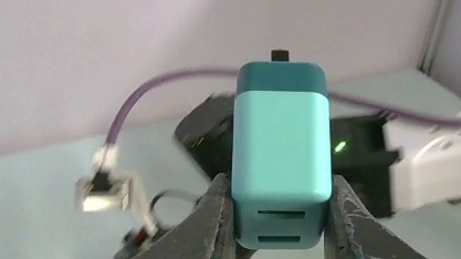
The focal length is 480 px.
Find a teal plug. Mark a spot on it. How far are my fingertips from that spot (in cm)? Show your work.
Where the fingertips would meet: at (285, 184), depth ≈ 14.9 cm
Teal plug: at (281, 151), depth ≈ 12.5 cm
Ahead = object depth − fingertip depth = 12.5 − 14.9 = -2.4 cm
Right of the fingertips ≈ -0.1 cm
Down from the fingertips ≈ -1.1 cm
Straight-line distance = √(ahead² + right² + down²) = √((-2.4)² + (-0.1)² + (-1.1)²) = 2.6 cm
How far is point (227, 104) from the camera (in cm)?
35.2
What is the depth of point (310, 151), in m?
0.126
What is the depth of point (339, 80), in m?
1.089
